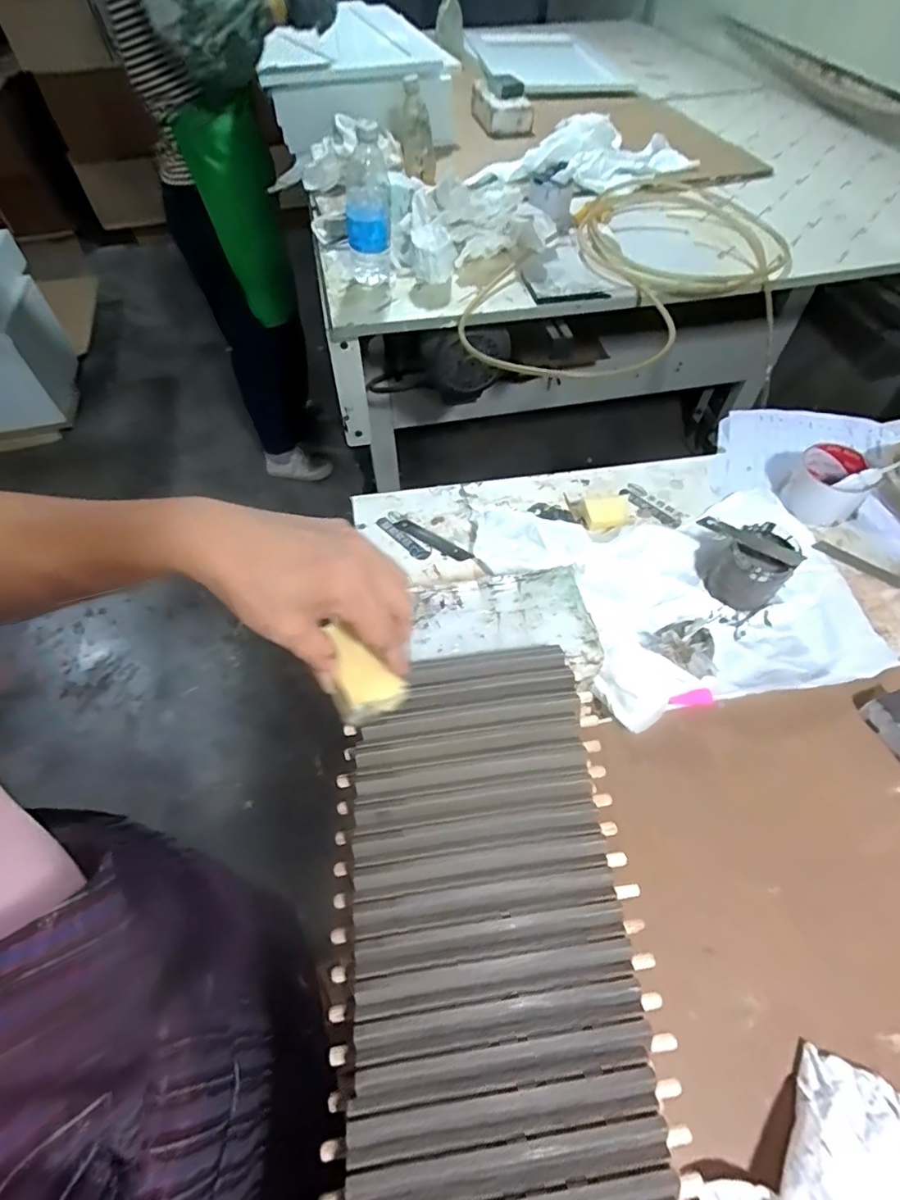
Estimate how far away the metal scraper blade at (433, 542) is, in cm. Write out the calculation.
Edges: (394, 521), (469, 559)
Real span ~ 9.7 cm
Apparent span = sqrt((469 - 394)**2 + (559 - 521)**2) = 84 px
Focal length ~ 540 px
Distance from the camera = focal length * real span / apparent span = 540 * 9.7 / 84 = 62.4 cm
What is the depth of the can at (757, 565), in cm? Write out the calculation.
Edges: (707, 565), (799, 565)
Real span ~ 9.6 cm
Apparent span = 799 - 707 = 92 px
Distance from the camera = focal length * real span / apparent span = 540 * 9.6 / 92 = 56.3 cm
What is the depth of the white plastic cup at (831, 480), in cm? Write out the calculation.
Edges: (859, 452), (803, 524)
Real span ~ 10.7 cm
Apparent span = sqrt((859 - 803)**2 + (524 - 452)**2) = 91 px
Distance from the camera = focal length * real span / apparent span = 540 * 10.7 / 91 = 63.5 cm
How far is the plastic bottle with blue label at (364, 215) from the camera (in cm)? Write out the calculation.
Edges: (368, 125), (367, 285)
Real span ~ 25.5 cm
Apparent span = sqrt((368 - 367)**2 + (285 - 125)**2) = 160 px
Distance from the camera = focal length * real span / apparent span = 540 * 25.5 / 160 = 86.1 cm
